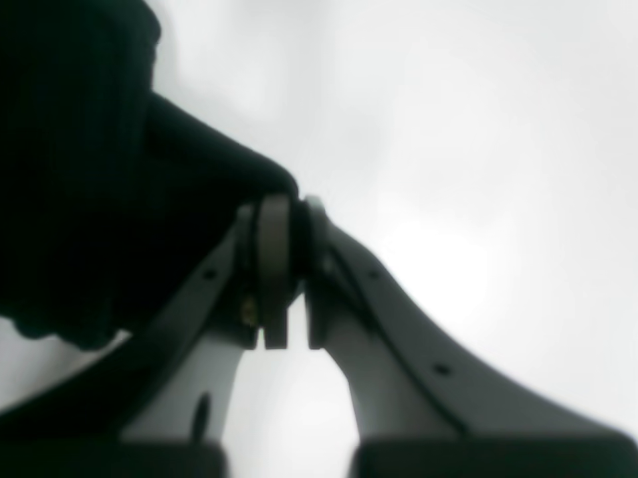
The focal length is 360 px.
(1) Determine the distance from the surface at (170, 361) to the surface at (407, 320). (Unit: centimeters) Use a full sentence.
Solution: In the real scene, the surface at (170, 361) and the surface at (407, 320) are separated by 4.4 centimeters, point to point.
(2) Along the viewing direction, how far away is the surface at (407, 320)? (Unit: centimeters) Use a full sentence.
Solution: The surface at (407, 320) appears at a camera distance of 7.1 centimeters.
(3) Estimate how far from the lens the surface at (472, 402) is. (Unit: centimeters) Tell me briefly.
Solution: The surface at (472, 402) sits 5.3 centimeters from the camera.
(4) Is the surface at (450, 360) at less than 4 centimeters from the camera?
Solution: no
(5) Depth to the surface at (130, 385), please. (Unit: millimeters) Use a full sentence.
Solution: The distance between the lens and the surface at (130, 385) is 53 millimeters.
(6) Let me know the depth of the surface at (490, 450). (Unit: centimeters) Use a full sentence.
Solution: In camera coordinates, the surface at (490, 450) has a depth of 3.9 centimeters.
